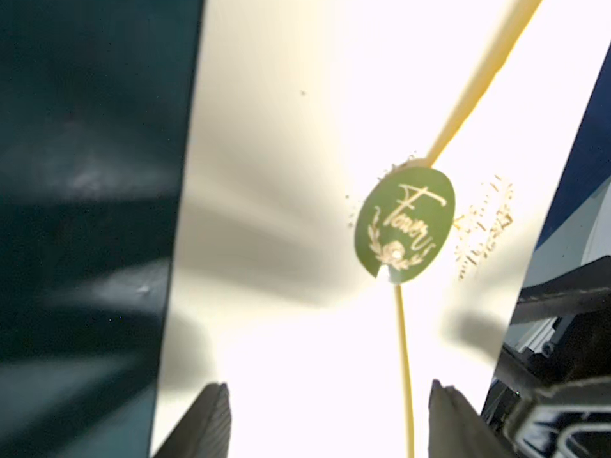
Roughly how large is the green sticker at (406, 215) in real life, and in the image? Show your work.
Physical size ≈ 2.7 cm
Opposite edges: (384, 265), (428, 168)
Size in the image = √((428 - 384)² + (265 - 168)²) = 107 px
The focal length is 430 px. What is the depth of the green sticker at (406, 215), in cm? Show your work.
Distance = focal length × physical size / size in the image = 430 × 2.7 / 107 = 10.9 cm
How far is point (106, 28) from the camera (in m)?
0.07
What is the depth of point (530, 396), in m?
0.12
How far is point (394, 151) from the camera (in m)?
0.10
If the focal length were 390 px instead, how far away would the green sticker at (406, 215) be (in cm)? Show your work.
Distance = focal length × physical size / size in the image = 390 × 2.7 / 107 = 9.8 cm
